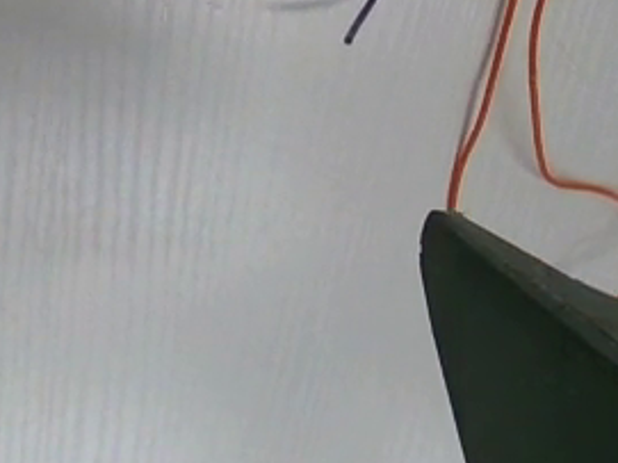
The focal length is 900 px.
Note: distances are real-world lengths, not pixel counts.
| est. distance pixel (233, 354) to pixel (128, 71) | 8.5 cm |
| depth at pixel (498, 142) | 25.3 cm |
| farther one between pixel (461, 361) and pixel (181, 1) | pixel (181, 1) |
